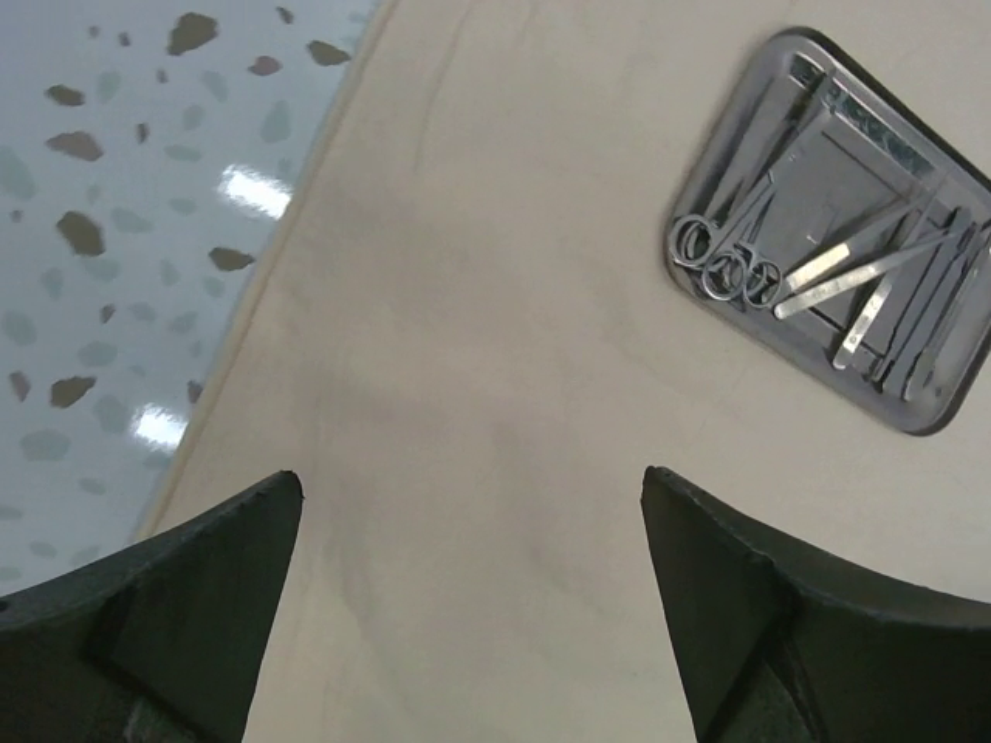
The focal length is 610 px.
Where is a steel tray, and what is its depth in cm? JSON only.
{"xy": [836, 171], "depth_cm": 35.8}
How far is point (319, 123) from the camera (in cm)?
28.4
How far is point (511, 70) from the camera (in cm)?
30.4
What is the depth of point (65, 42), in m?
0.254
